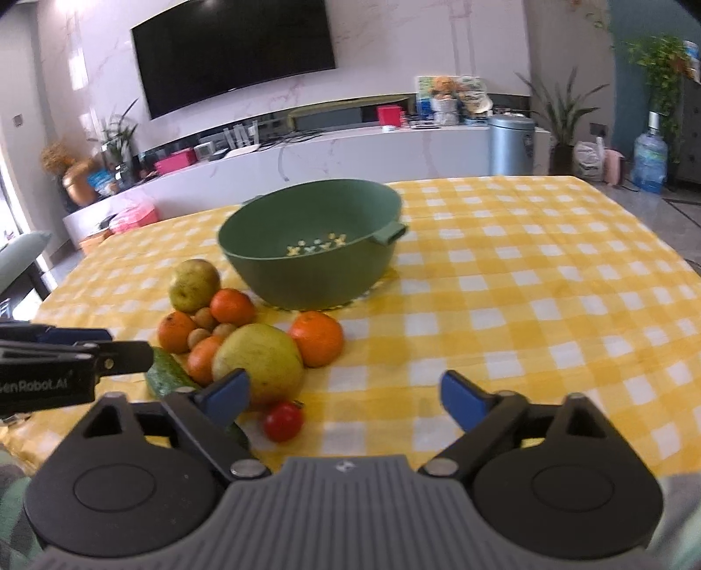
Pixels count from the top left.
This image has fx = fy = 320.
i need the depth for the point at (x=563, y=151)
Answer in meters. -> 1.52
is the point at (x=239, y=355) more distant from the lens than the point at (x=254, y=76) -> nope
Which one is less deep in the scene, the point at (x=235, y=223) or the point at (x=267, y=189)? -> point at (x=235, y=223)
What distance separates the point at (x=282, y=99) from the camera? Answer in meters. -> 1.65
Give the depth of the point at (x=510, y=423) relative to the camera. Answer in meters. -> 0.07
